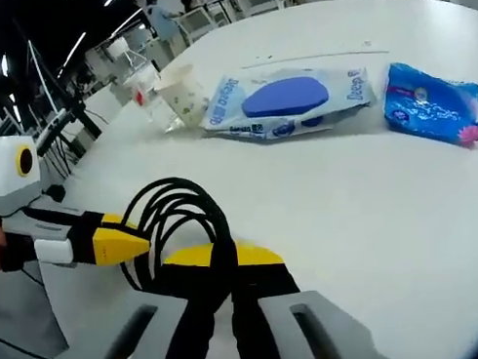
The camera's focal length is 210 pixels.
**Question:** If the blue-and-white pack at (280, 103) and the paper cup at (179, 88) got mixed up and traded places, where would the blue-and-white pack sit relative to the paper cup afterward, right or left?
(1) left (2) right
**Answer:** 1

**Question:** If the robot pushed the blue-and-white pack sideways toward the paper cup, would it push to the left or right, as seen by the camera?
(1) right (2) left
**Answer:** 2

